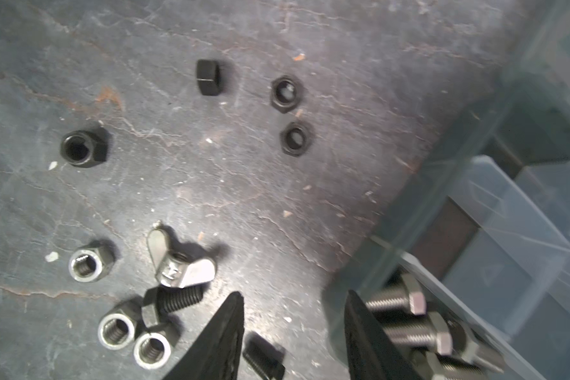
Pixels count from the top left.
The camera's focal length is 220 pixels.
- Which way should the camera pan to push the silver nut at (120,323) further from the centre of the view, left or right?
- Right.
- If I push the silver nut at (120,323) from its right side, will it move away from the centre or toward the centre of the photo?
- Away from the centre.
